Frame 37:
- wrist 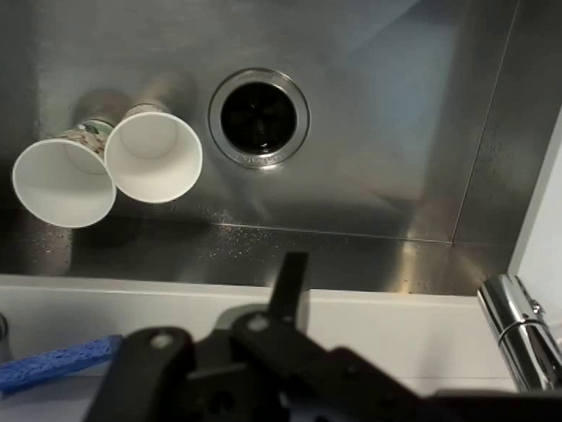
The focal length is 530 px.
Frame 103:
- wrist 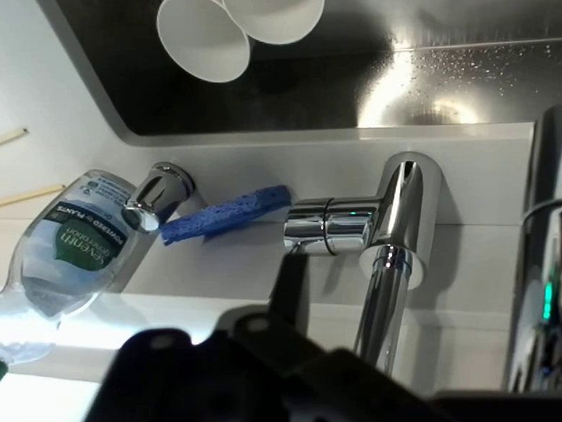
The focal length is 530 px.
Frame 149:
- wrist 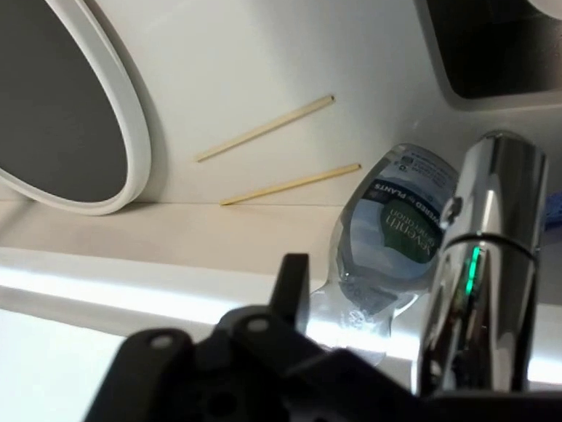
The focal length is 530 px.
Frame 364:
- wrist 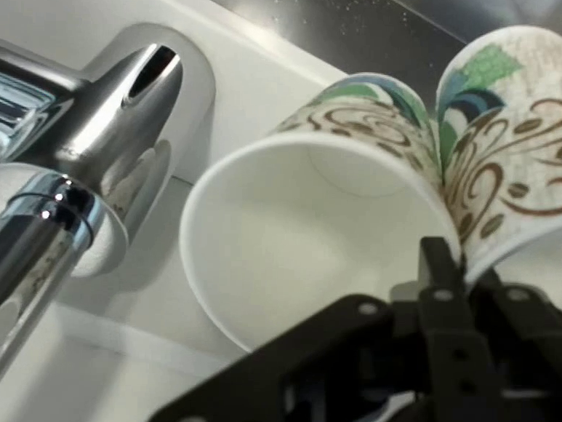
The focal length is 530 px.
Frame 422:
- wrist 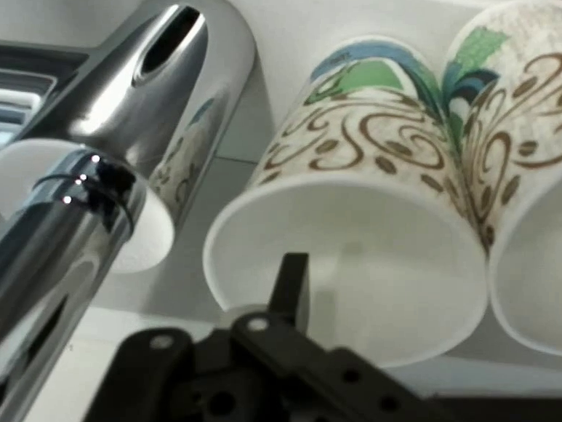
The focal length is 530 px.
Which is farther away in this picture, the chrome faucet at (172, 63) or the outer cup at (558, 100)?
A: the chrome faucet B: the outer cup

A: the chrome faucet

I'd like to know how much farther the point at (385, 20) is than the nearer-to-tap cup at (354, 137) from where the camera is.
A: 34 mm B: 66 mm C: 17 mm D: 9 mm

B: 66 mm

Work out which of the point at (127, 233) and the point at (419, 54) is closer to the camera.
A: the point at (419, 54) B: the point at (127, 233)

B: the point at (127, 233)

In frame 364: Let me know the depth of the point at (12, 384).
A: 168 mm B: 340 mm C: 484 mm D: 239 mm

D: 239 mm

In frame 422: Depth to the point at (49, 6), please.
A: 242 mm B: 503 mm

A: 242 mm

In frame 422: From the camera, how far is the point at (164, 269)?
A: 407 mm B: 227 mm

B: 227 mm

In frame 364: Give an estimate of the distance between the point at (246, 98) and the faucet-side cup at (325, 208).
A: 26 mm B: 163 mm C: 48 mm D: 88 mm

D: 88 mm

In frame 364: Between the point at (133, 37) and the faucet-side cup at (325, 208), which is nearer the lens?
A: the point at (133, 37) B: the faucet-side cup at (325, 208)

B: the faucet-side cup at (325, 208)

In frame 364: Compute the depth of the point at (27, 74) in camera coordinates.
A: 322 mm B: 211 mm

B: 211 mm

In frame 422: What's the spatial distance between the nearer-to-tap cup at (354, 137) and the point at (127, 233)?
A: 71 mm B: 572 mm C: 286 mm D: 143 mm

A: 71 mm

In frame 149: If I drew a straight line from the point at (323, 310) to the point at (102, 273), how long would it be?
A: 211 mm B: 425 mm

B: 425 mm

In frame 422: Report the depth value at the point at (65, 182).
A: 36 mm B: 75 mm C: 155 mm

C: 155 mm

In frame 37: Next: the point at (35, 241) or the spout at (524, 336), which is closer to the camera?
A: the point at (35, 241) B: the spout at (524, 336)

B: the spout at (524, 336)

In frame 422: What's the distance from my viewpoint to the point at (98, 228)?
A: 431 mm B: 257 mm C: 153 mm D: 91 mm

C: 153 mm

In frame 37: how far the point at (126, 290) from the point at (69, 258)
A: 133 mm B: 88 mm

B: 88 mm

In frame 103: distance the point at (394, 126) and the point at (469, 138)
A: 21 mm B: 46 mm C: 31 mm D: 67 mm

D: 67 mm

